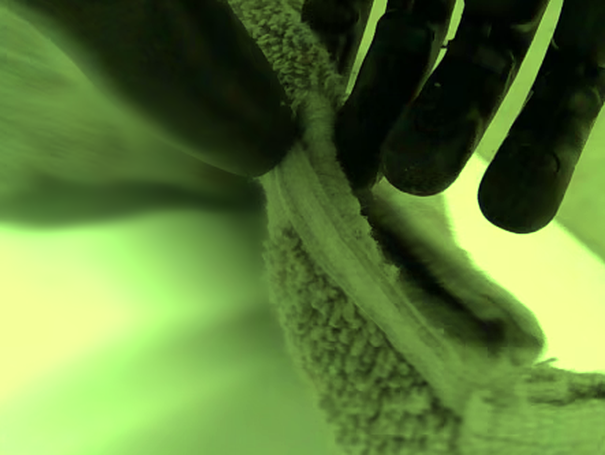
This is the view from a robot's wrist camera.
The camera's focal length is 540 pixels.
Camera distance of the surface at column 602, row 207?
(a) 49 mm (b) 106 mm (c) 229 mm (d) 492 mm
(d) 492 mm

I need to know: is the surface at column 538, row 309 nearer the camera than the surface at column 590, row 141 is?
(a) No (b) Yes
(b) Yes

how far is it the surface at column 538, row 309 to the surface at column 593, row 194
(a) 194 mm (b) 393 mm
(a) 194 mm

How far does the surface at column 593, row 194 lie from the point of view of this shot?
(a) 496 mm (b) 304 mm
(a) 496 mm

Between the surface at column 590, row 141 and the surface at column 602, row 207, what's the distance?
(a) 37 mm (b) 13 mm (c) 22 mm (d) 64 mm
(d) 64 mm

